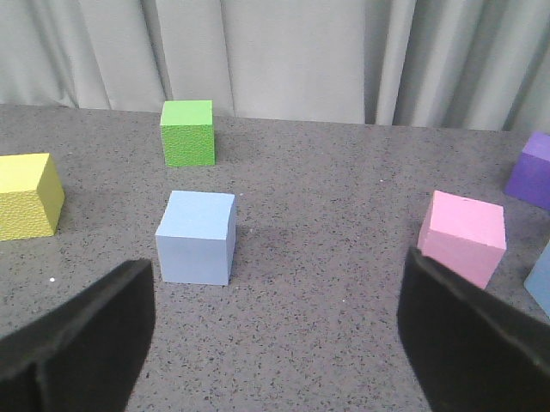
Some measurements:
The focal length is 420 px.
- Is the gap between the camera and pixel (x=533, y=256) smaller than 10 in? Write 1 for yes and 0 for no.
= 0
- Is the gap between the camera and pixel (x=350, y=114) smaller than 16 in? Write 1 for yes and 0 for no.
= 0
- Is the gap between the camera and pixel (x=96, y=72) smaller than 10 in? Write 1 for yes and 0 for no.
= 0
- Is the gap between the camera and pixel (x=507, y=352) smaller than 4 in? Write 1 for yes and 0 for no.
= 1
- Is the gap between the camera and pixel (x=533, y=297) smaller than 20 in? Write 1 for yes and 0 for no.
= 1
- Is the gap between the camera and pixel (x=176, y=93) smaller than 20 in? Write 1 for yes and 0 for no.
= 0
